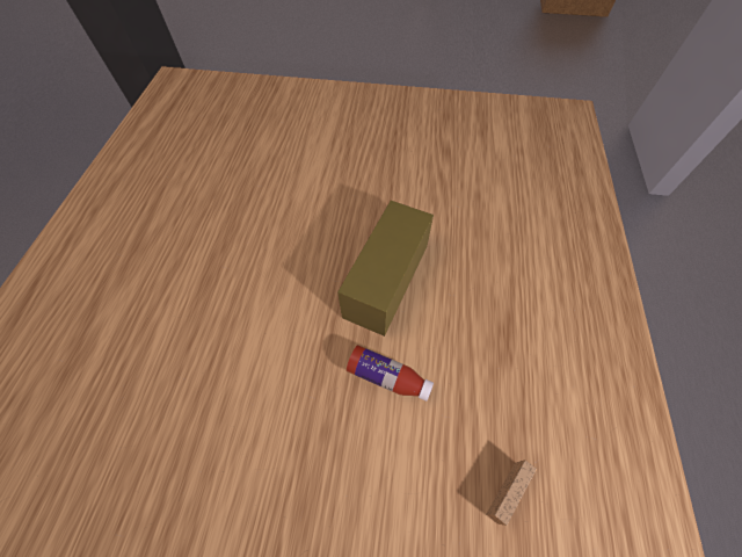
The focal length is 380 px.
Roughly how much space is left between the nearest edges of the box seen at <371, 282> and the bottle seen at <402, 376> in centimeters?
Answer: 4.0
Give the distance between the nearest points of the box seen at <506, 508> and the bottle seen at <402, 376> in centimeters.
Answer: 14.7
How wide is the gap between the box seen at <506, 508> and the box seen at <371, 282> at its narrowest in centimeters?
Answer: 26.7
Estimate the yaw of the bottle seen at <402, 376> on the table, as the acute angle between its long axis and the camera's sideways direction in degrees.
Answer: 24
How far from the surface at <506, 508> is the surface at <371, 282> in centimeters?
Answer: 35.0
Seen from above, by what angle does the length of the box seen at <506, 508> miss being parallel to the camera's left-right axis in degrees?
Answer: 51
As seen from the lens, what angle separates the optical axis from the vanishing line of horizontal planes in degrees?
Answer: 59
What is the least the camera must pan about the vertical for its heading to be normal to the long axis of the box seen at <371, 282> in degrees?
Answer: 65
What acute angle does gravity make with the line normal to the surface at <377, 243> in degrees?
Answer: 0
